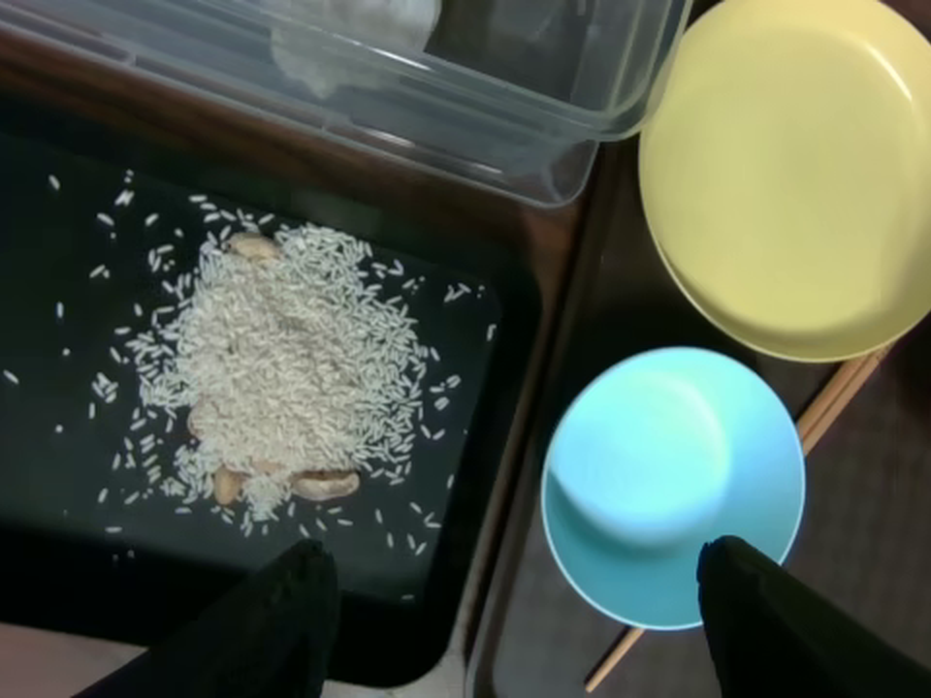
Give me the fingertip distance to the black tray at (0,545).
About 27.5 cm from the black tray at (0,545).
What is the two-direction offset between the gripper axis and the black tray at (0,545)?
Move the gripper 21.4 cm to the left and 11.7 cm down.
